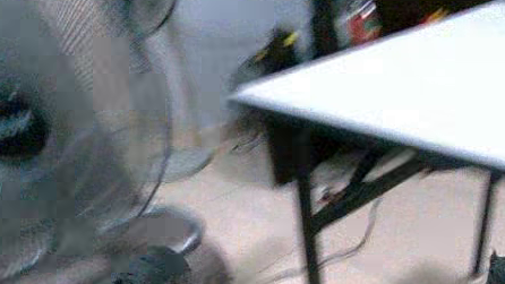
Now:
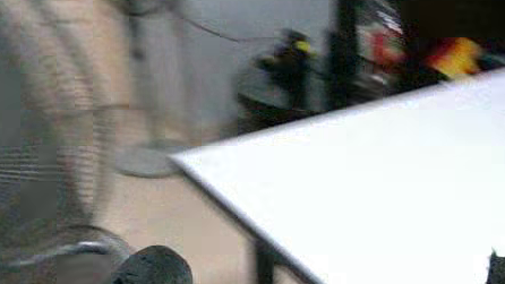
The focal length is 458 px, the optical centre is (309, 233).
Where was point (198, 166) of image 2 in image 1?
[251, 96]
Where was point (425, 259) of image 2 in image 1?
[416, 105]
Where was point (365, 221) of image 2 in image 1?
[374, 99]
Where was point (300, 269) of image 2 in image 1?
[339, 123]
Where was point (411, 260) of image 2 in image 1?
[408, 107]
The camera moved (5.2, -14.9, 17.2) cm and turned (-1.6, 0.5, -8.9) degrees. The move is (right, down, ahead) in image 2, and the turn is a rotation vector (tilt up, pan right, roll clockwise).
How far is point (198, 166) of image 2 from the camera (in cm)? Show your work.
Same point in image 1: (251, 96)
Lens distortion: small
Corrected for the turn = (251, 96) rotated by (1.6, -0.5, 8.9) degrees = (270, 74)
Parallax in y = 74 − 166 = -92 px
Pixels from centre = 74 − 233 = -159 px
Depth = (focal length × move down − pixels from centre × move ahead) / parallax = (458 × (-14.9) − (-159) × 17.2) / (-92) = (-6824.2 − (-2734.8)) / (-92) = -4089.4 / (-92) = 44.5 cm
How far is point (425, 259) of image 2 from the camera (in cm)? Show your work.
Same point in image 1: (416, 105)
Lens distortion: small
Corrected for the turn = (416, 105) rotated by (1.6, -0.5, 8.9) degrees = (432, 109)
Parallax in y = 109 − 259 = -150 px
Pixels from centre = 109 − 233 = -124 px
Depth = (focal length × move down − pixels from centre × move ahead) / parallax = (458 × (-14.9) − (-124) × 17.2) / (-150) = (-6824.2 − (-2132.8)) / (-150) = -4691.4 / (-150) = 31.3 cm
